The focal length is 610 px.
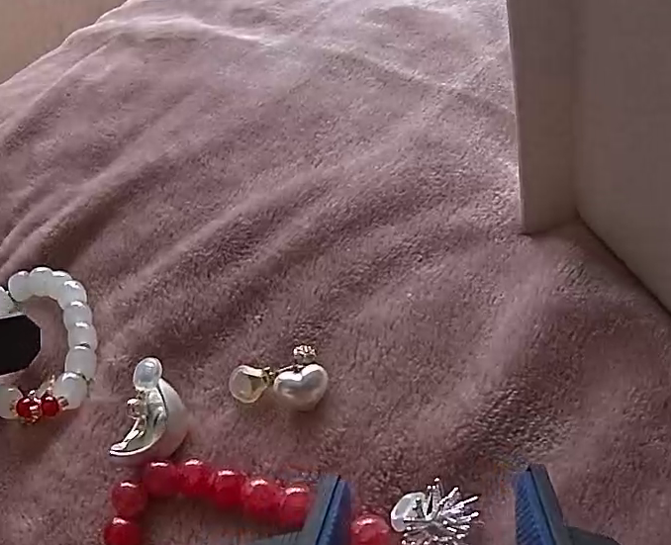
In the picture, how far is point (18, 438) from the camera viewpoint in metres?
0.162

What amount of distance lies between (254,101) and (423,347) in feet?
0.475

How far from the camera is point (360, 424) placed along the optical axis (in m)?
0.145

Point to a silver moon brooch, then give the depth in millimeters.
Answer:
[152, 425], 154 millimeters

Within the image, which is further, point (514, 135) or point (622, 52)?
point (514, 135)

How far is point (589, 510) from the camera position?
0.117 metres

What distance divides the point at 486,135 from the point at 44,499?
0.189 meters

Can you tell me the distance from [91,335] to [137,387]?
4.0 cm

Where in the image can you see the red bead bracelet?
[199, 487]

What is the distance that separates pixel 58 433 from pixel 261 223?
0.301 ft

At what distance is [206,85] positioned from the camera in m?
0.270

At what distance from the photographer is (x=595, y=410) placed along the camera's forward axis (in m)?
0.134

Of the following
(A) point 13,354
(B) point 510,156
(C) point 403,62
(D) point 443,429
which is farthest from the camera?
(C) point 403,62

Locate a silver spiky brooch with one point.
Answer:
(438,521)

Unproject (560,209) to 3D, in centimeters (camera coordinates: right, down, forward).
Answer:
(7.0, -2.1, 18.1)

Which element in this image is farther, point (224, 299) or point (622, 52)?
point (224, 299)

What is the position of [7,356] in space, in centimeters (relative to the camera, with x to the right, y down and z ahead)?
(-10.4, 2.3, 17.1)

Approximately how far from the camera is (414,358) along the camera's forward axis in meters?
0.155

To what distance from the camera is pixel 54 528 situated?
0.140 meters

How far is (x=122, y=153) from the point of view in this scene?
24.7 cm
